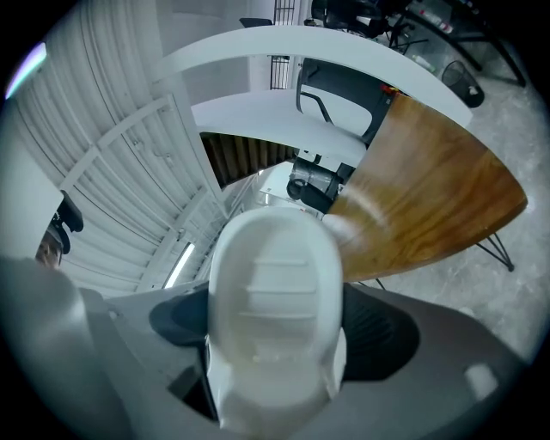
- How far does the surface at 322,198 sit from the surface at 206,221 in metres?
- Approximately 2.66 m.
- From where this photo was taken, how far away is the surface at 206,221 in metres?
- Approximately 2.88 m.
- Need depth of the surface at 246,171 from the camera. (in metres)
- Approximately 2.89 m.
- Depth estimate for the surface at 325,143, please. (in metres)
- Approximately 1.26 m.
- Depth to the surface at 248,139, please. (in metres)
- Approximately 2.35 m.
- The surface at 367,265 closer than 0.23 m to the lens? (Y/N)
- N.
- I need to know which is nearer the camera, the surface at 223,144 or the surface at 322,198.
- The surface at 322,198.
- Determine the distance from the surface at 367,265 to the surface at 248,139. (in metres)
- Approximately 2.81 m.
